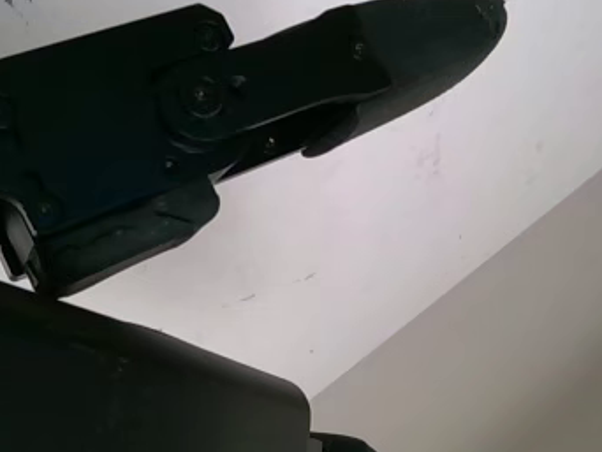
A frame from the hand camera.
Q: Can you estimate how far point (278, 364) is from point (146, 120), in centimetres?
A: Somewhere around 45 centimetres.
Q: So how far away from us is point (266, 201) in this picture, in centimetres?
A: 38 centimetres, roughly.
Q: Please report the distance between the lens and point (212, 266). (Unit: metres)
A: Roughly 0.39 metres from the viewpoint.
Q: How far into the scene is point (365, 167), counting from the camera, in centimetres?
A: Roughly 42 centimetres.
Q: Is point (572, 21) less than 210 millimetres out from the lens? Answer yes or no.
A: No.
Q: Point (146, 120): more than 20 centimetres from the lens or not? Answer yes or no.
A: No.
